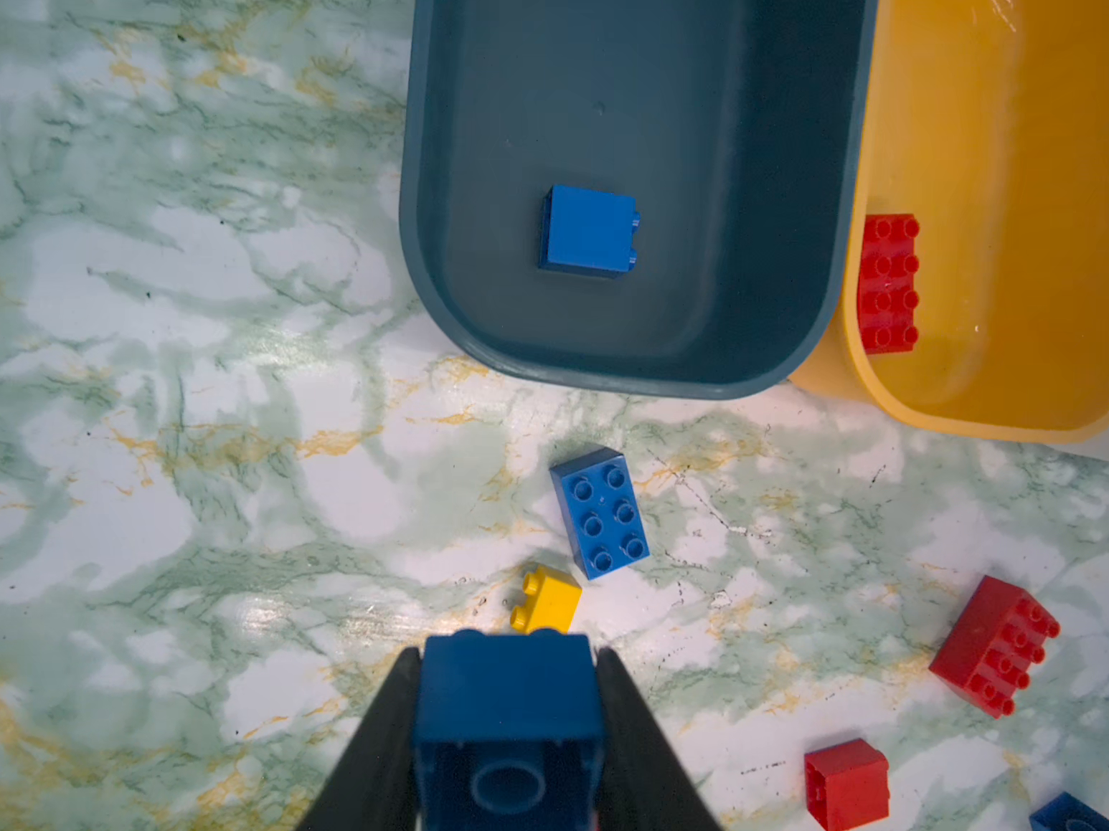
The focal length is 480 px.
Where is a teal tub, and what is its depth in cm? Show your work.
Location: (631, 378)
Edges: (402, 170), (852, 203)
Span in pixels = √((852 - 402)² + (203 - 170)²) = 451 px
Physical span ≈ 16.7 cm
Depth = focal length · physical span / span in pixels = 480 · 16.7 / 451 = 17.8 cm
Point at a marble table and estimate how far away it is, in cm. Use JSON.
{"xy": [87, 371], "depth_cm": 19.8}
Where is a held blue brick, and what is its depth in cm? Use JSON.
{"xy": [506, 714], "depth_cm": 7.2}
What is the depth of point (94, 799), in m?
0.206
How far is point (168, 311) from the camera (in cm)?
20.2
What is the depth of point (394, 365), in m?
0.221
